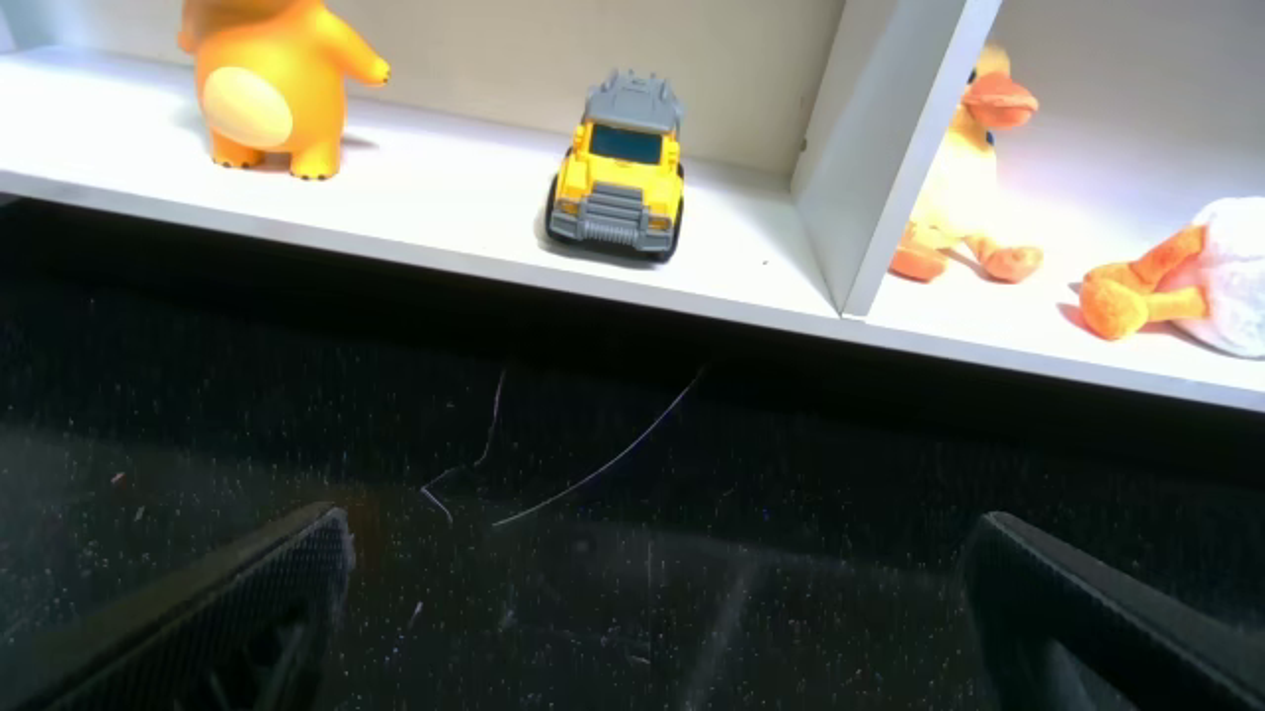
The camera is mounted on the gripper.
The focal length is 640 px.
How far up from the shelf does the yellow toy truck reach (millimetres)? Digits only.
66
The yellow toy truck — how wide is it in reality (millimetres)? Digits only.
53
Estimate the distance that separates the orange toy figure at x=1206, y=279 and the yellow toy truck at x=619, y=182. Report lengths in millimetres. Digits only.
290
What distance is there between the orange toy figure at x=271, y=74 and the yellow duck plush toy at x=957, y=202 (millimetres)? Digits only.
349
